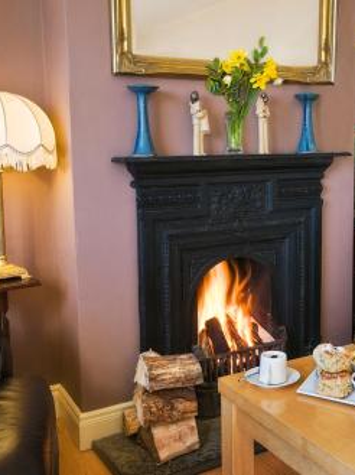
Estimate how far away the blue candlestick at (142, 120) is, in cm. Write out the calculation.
Endpoints: (142, 84), (142, 156)
Real size ≈ 26.9 cm
Size in the image = 156 − 84 = 72 px
Focal length ≈ 650 px
Distance from the camera = focal length × real size ÷ size in the image = 650 × 26.9 ÷ 72 = 242.8 cm
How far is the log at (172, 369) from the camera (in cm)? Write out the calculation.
Endpoints: (134, 371), (203, 375)
Real size ≈ 25.2 cm
Size in the image = √((203 − 134)² + (375 − 371)²) = 69 px
Distance from the camera = focal length × real size ÷ size in the image = 650 × 25.2 ÷ 69 = 237.4 cm
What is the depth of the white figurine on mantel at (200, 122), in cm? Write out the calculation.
Endpoints: (197, 91), (202, 155)
Real size ≈ 25.4 cm
Size in the image = √((202 − 197)² + (155 − 91)²) = 64 px
Distance from the camera = focal length × real size ÷ size in the image = 650 × 25.4 ÷ 64 = 258.0 cm
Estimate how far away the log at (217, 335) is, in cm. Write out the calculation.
Endpoints: (209, 318), (223, 353)
Real size ≈ 16.2 cm
Size in the image = √((223 − 209)² + (353 − 318)²) = 38 px
Distance from the camera = focal length × real size ÷ size in the image = 650 × 16.2 ÷ 38 = 277.1 cm
